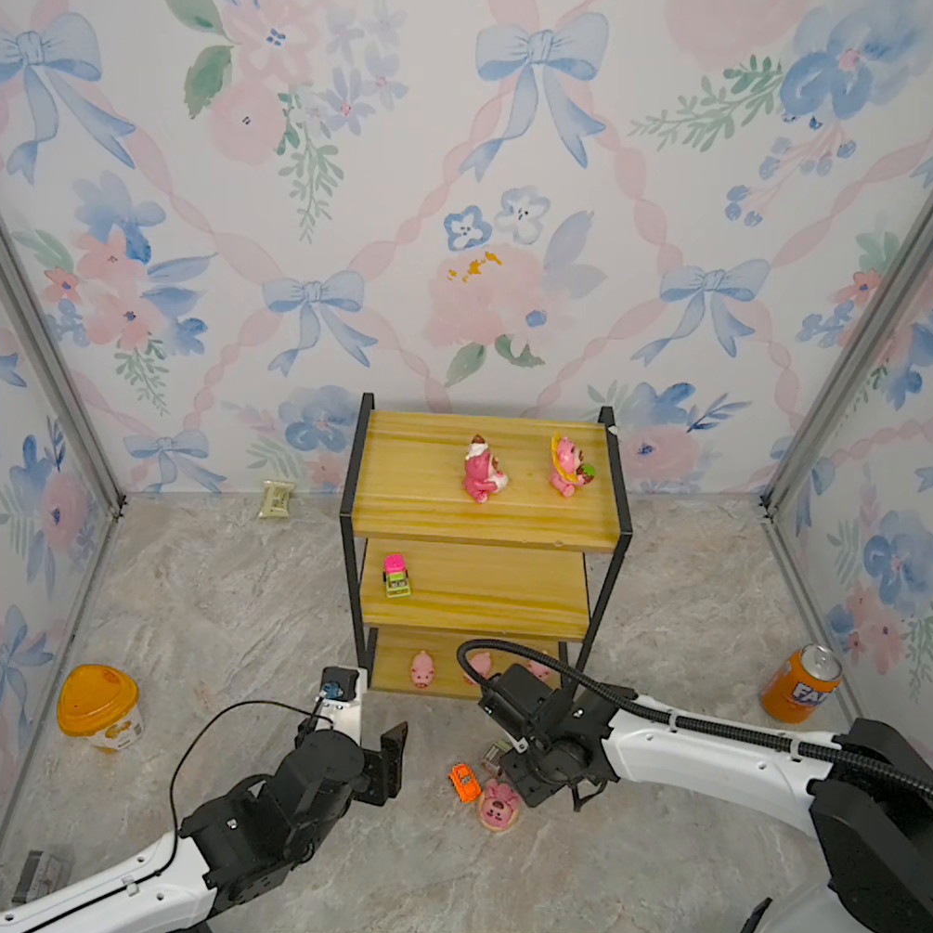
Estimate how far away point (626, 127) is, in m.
0.82
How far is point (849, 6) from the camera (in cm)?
72.5
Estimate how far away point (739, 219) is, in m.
0.89
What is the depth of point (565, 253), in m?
0.93
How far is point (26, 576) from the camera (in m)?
1.00
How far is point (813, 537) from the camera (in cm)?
117.0
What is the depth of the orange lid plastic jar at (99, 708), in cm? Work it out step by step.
Actual span ≈ 11.0 cm
Edge pixels: (99, 664), (99, 751)
Apparent span = 751 - 664 = 87 px
Focal length ≈ 690 px
Depth = focal length · actual span / apparent span = 690 · 11.0 / 87 = 87.2 cm
